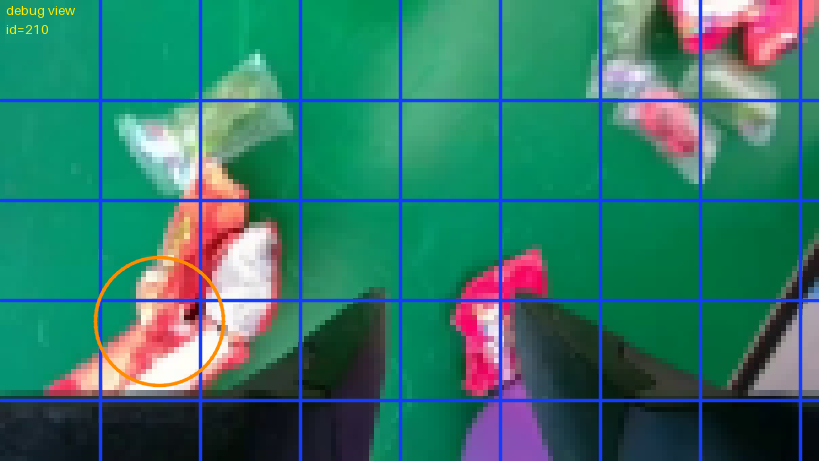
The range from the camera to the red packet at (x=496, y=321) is 24.0cm.
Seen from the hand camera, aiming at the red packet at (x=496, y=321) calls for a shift down.
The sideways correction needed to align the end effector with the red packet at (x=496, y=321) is 3.7cm right.
